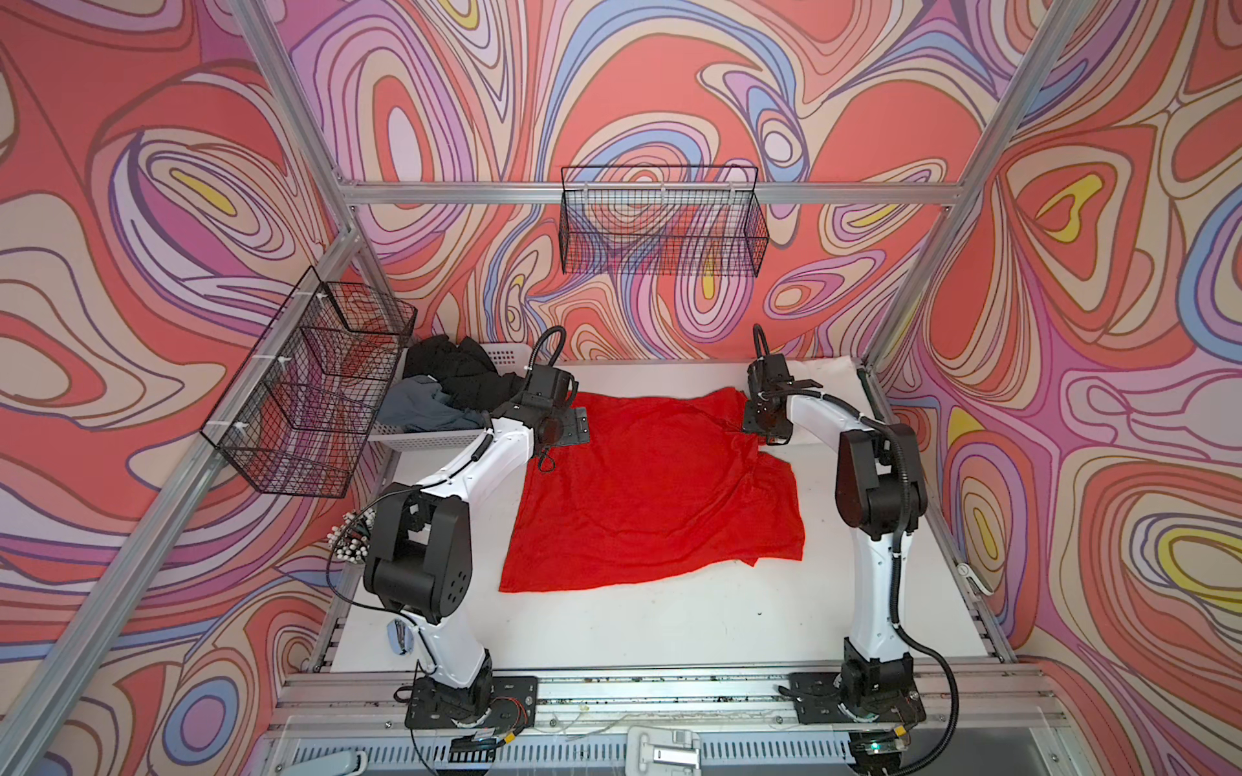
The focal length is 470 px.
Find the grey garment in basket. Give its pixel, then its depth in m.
(417, 405), 1.010 m
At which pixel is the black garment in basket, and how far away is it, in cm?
(466, 372), 107.9 cm
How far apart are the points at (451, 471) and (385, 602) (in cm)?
14.8
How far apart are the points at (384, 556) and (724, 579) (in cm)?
61.3
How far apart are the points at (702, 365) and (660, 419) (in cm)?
25.5
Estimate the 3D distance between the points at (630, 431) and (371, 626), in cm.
61.9
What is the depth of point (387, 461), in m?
1.107
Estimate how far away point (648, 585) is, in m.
0.874
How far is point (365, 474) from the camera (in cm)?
103.4
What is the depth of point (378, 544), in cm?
48.7
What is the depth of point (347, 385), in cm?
96.1
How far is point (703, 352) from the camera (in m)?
1.279
